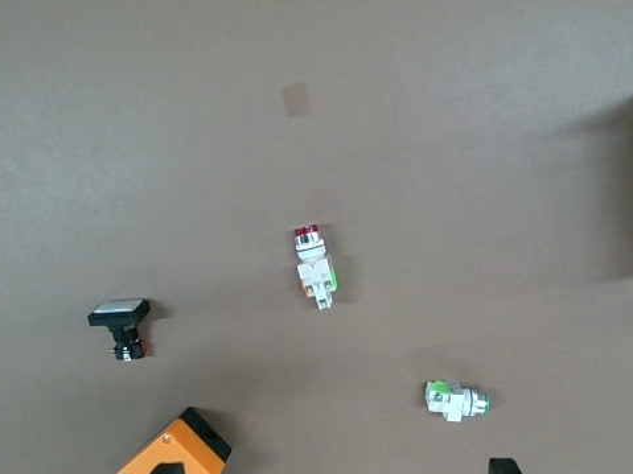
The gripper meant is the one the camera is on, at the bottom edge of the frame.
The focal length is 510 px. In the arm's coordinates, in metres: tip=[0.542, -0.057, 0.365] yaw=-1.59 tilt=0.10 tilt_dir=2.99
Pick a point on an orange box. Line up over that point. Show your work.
Orange box: at (175, 452)
Where the gripper would land: (368, 270)
Offset right in the picture: about -0.190 m
Offset up in the picture: about -0.164 m
Picture right, in the arm's axes = (cos(yaw), sin(yaw)) = (cos(-1.59), sin(-1.59)) = (-0.019, -1.000)
Picture up, in the arm's axes = (-sin(yaw), cos(yaw)) = (1.000, -0.019)
Move = offset right * picture right + offset up * picture up = -0.190 * (-0.019, -1.000) + (-0.164) * (1.000, -0.019) = (-0.160, 0.193) m
New position = tip + move = (0.542, -0.057) + (-0.160, 0.193) = (0.382, 0.136) m
Distance to move = sqrt((-0.160)^2 + 0.193^2) = 0.251 m
Already lined up (within 0.02 m)? 0.251 >= 0.02, so no
